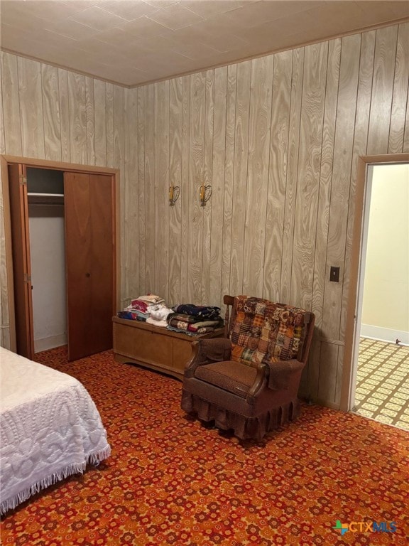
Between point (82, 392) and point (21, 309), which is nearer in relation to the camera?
point (82, 392)

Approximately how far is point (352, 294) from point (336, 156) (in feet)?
3.70

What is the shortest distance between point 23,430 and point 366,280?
476cm

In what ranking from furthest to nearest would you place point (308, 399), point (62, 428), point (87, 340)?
point (87, 340) → point (308, 399) → point (62, 428)

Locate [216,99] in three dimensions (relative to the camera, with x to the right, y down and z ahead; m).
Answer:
(0.11, -1.68, 4.20)

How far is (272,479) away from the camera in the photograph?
9.02 ft

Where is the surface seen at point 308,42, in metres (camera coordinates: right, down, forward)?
(0.84, -1.86, 3.50)

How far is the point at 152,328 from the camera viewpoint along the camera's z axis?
4.34 meters

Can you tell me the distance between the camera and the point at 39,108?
410 centimetres

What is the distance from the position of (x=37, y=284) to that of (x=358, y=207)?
11.4 feet

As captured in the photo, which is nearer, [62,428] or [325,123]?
[62,428]

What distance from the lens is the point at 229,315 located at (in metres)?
4.36

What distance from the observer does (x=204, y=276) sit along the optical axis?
4.51 metres

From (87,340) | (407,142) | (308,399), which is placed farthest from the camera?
(87,340)

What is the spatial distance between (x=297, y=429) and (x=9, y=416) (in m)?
2.10

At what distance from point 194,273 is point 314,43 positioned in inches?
93.5

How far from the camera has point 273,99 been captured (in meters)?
3.82

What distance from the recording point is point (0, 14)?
3.05m

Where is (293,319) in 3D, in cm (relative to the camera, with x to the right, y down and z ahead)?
(72, 38, 351)

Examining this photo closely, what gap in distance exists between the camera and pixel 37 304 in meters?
4.89

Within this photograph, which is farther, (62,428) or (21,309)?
(21,309)

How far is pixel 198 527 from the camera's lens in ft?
7.63

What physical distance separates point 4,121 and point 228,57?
2078 millimetres
